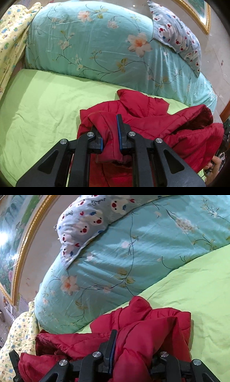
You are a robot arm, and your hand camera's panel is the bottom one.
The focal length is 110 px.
Is the spot at (187, 320) further away from the camera than the spot at (85, 222)? nope
The spot at (44, 234) — depth? Use a full sentence. Relative to the camera, the spot at (44, 234) sits at a depth of 61.6 centimetres.
i need the depth for the spot at (87, 303)
Use a full sentence. The picture puts the spot at (87, 303) at a depth of 51.7 centimetres.
How far from the camera would you say the spot at (111, 274) is? Use a full sentence. From where the picture was taken, the spot at (111, 274) is about 43.8 centimetres away.
Estimate the camera's range to the spot at (134, 212). Use a full sentence. The spot at (134, 212) appears at a camera distance of 36.2 centimetres.
I need the actual distance from the spot at (111, 274) to the spot at (187, 320), not the on-screen one. Use a full sentence. distance from the spot at (111, 274) to the spot at (187, 320) is roughly 31.8 centimetres
So how far away from us is the spot at (203, 256) in this picture? Use a full sentence. The camera is separated from the spot at (203, 256) by 31.0 centimetres.
